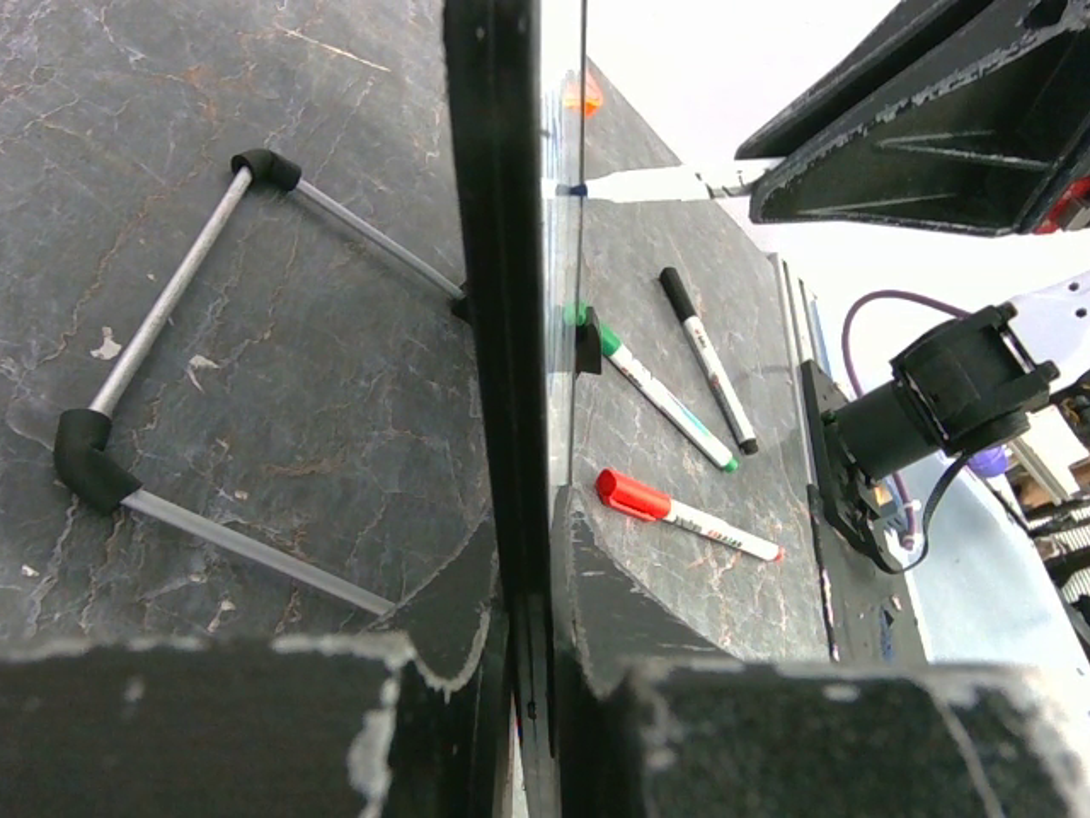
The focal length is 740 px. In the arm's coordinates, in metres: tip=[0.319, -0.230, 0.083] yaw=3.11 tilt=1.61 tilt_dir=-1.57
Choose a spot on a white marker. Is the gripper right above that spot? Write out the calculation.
White marker: at (613, 350)
Where the gripper would land: (338, 641)
Offset right in the image: about 0.118 m
Offset up in the image: about 0.195 m
Image right, in the arm's axes = (cos(yaw), sin(yaw)) = (cos(3.11), sin(3.11)) = (-1.000, 0.032)
Image up, in the arm's axes = (-sin(yaw), cos(yaw)) = (-0.032, -1.000)
Move = offset right * image right + offset up * image up = 0.118 * (-1.000, 0.032) + 0.195 * (-0.032, -1.000) = (-0.124, -0.191) m
New position = tip + move = (0.319, -0.230) + (-0.124, -0.191) = (0.195, -0.421) m
Distance to move = sqrt((-0.124)^2 + (-0.191)^2) = 0.228 m
Lined up (within 0.02 m)? 0.228 >= 0.02, so no
